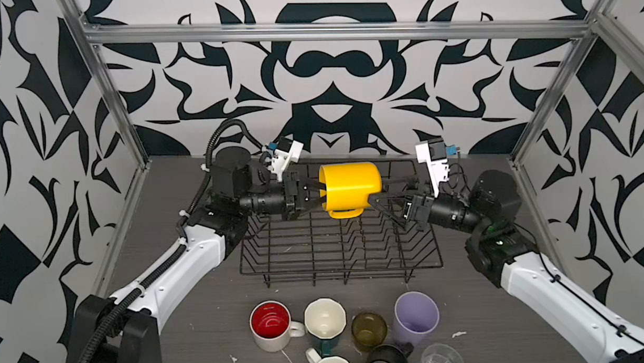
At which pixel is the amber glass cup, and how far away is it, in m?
(369, 331), 0.876 m
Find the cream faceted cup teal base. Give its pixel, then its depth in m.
(325, 321), 0.878 m
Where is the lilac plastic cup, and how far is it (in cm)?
(416, 312), 81.4 cm
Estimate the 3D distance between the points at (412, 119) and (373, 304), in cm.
56.3
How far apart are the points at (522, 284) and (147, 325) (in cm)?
49.2
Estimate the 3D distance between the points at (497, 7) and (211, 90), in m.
0.751
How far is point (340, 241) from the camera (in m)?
1.014
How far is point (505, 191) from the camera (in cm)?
58.4
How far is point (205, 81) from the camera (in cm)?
107.5
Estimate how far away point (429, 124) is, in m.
1.195
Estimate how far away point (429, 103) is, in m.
1.144
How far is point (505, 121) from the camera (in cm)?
117.2
